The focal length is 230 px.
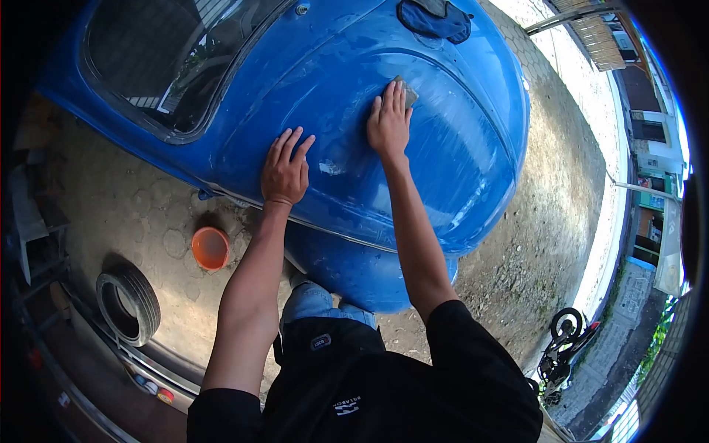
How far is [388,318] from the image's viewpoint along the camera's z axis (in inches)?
62.07

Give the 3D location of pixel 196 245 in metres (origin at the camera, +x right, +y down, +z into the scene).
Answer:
(-0.849, 0.081, 1.026)

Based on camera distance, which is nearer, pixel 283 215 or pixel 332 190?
pixel 283 215

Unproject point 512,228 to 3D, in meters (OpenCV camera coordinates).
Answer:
(1.461, -0.020, 1.697)

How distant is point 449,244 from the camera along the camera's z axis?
29.14 inches

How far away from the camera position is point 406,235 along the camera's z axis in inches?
14.47

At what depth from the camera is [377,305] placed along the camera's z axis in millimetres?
793

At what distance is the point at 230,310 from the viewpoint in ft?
0.722

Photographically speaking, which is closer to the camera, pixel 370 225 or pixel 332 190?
pixel 332 190

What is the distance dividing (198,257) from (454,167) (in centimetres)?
128.1

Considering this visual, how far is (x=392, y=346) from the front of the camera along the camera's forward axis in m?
1.652

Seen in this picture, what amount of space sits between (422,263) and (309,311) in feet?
1.149

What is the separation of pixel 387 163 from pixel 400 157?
0.090ft

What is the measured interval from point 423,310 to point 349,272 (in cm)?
40.4

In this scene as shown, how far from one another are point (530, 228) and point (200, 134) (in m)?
2.509

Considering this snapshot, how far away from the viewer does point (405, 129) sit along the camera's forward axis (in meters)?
0.413

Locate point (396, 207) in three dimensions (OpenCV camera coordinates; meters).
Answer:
(0.076, -0.040, 0.384)

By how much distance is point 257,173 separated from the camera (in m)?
0.416

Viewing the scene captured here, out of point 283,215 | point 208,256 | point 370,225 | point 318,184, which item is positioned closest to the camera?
point 283,215

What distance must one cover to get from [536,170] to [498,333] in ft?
5.707

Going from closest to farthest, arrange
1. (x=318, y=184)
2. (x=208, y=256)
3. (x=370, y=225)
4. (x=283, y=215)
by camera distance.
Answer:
(x=283, y=215)
(x=318, y=184)
(x=370, y=225)
(x=208, y=256)

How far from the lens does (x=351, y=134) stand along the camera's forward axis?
0.424 m
